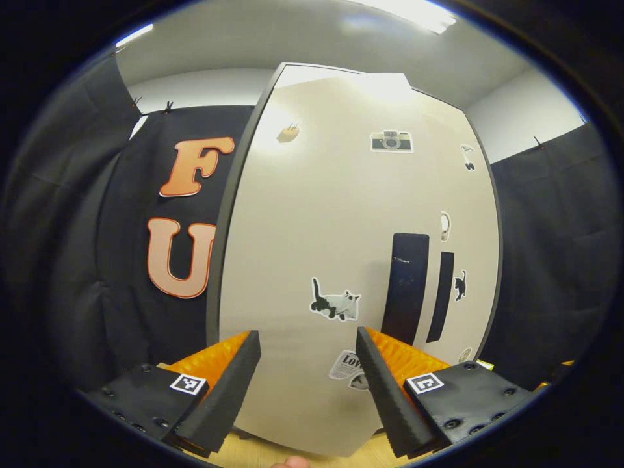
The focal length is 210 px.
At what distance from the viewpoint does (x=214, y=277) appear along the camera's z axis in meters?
0.236

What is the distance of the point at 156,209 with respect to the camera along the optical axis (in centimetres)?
64.0

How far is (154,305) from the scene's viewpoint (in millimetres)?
614

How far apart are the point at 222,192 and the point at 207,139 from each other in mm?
317

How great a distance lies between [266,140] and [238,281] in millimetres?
232

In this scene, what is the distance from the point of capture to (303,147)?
27.9cm

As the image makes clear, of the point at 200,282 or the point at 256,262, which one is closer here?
the point at 256,262

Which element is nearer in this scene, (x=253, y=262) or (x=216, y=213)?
(x=253, y=262)

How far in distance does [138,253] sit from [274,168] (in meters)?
0.749

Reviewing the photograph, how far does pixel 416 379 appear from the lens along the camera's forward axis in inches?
2.44

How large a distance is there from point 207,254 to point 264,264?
1.695ft

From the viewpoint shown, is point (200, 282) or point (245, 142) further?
point (200, 282)

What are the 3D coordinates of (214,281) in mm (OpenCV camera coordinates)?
(-122, 68, 235)

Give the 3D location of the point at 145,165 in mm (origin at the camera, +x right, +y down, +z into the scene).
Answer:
(-719, -345, 642)

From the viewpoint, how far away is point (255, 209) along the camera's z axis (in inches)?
10.14

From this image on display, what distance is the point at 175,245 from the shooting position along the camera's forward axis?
644mm

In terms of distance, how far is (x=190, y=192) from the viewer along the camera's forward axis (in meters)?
0.680

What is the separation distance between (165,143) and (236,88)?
0.507 m

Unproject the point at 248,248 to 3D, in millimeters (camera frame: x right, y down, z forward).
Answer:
(-78, 20, 248)

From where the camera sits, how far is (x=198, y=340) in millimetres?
631

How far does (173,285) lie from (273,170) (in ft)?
2.194
